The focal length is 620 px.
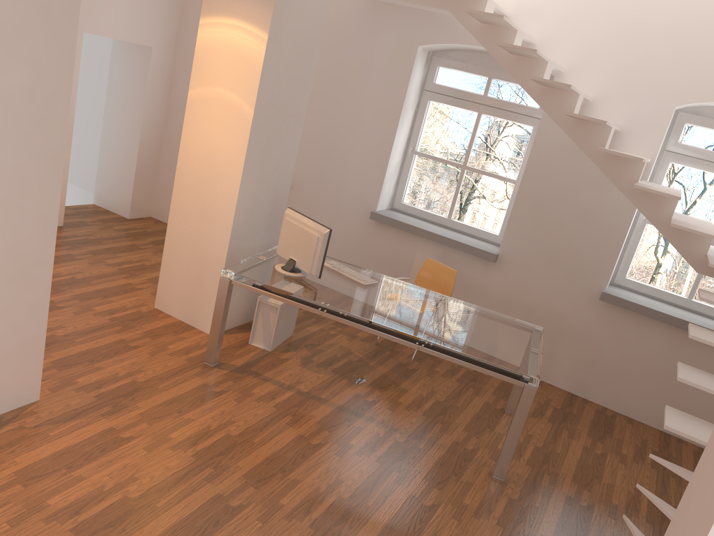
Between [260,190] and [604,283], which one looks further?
[604,283]

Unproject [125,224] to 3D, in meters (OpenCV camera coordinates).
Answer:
(-2.68, -0.50, 7.16)

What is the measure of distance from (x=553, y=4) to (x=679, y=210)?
9.83 feet

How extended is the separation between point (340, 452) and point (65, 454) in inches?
61.8

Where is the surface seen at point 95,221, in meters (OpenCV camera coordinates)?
(-2.96, -0.52, 6.99)

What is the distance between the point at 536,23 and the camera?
531 centimetres

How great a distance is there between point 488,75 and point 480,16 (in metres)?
1.40

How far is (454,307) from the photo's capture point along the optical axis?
15.6ft

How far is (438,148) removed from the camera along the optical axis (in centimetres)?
804

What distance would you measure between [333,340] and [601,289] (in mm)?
2382

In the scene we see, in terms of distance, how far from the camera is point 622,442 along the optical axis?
494 cm

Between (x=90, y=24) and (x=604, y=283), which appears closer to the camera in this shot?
(x=604, y=283)

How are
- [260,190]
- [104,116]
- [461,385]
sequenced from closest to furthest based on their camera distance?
[260,190]
[461,385]
[104,116]

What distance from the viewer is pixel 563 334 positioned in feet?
18.4

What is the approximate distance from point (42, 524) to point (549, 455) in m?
3.28

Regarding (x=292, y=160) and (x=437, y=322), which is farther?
(x=292, y=160)

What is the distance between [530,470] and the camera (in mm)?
4220

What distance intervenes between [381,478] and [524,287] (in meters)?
2.65

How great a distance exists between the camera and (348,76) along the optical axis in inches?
243

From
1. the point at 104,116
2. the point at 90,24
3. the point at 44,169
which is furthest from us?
the point at 104,116

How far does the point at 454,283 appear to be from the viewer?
17.9ft

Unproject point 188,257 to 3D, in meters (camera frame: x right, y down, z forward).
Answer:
(-1.35, -0.09, 4.97)

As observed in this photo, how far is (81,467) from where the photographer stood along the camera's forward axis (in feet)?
10.5
